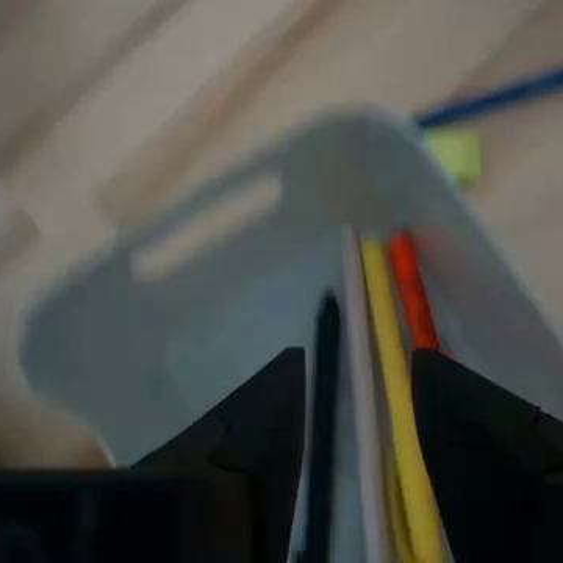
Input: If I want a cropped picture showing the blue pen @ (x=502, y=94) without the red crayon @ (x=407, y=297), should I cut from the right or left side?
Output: left
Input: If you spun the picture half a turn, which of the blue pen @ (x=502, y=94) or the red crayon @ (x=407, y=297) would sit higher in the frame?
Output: the red crayon
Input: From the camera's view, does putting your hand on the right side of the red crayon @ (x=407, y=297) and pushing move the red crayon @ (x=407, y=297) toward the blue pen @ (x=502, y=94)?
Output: no
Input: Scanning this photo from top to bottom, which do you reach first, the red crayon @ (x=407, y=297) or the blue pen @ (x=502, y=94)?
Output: the blue pen
